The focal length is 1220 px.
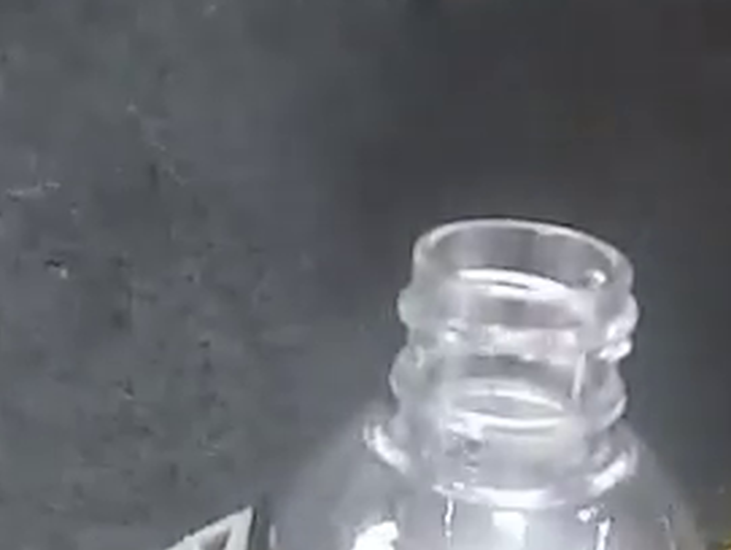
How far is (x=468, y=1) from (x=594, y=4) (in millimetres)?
14

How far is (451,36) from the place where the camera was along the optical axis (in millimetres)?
142

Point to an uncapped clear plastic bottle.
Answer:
(511, 370)

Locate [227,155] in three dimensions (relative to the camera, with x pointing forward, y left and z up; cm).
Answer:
(14.8, 1.6, 1.4)

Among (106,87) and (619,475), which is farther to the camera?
(106,87)

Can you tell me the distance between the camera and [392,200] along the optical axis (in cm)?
14.8

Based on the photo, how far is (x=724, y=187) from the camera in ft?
0.473

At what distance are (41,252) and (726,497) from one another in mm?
93

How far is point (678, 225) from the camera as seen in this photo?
0.146 m

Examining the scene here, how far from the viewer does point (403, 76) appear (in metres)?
0.144

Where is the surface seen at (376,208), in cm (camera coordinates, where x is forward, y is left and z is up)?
(14.9, -0.1, 0.8)

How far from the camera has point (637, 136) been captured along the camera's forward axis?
143mm

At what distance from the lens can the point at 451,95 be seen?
14.4 centimetres

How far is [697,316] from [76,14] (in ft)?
0.267

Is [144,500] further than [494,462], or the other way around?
[144,500]

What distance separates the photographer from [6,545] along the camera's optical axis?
0.554 feet

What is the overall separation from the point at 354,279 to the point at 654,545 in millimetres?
56

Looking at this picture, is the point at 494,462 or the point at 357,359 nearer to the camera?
the point at 494,462
